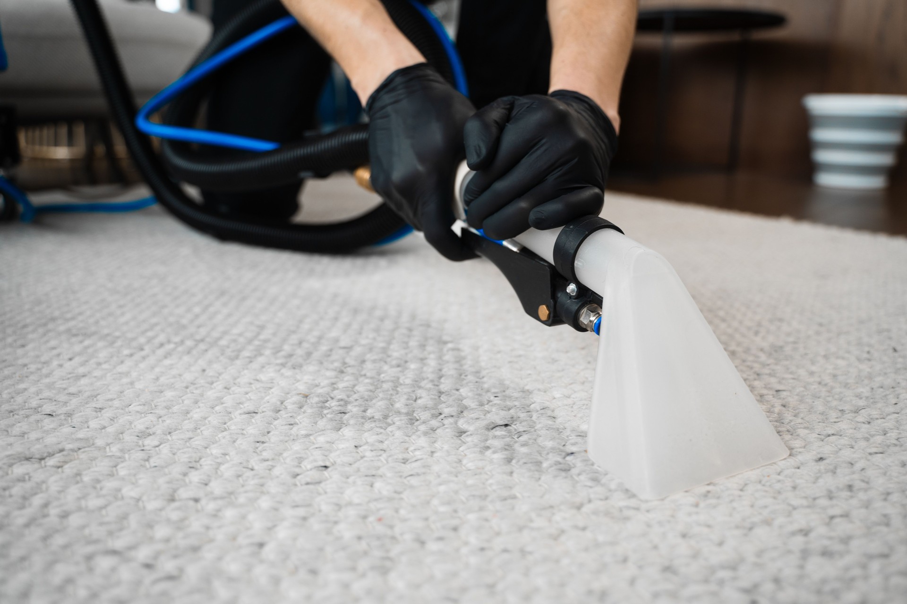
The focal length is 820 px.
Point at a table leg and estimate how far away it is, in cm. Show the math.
Position in the image: (663, 94)
Edge pixels: (656, 178), (669, 11)
Apparent span = sqrt((669 - 656)^2 + (178 - 11)^2) = 168 px
Real span ≈ 43.1 cm
Distance = focal length * real span / apparent span = 820 * 43.1 / 168 = 210.4 cm
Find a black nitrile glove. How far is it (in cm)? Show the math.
Position in the image: (418, 150)
Edge pixels: (406, 67), (434, 248)
Apparent span = sqrt((434 - 406)^2 + (248 - 67)^2) = 183 px
Real span ≈ 14.7 cm
Distance = focal length * real span / apparent span = 820 * 14.7 / 183 = 65.9 cm
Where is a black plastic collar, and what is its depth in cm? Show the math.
Position in the image: (575, 241)
Edge pixels: (555, 267), (598, 216)
Apparent span = sqrt((598 - 555)^2 + (267 - 216)^2) = 67 px
Real span ≈ 4.2 cm
Distance = focal length * real span / apparent span = 820 * 4.2 / 67 = 51.4 cm
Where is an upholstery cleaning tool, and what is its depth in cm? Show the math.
Position in the image: (638, 354)
Edge pixels: (465, 162), (737, 470)
Apparent span = sqrt((737 - 465)^2 + (470 - 162)^2) = 411 px
Real span ≈ 23.9 cm
Distance = focal length * real span / apparent span = 820 * 23.9 / 411 = 47.7 cm
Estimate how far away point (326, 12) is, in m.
0.768
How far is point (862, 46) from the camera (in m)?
2.084
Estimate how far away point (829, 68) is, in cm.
217.8
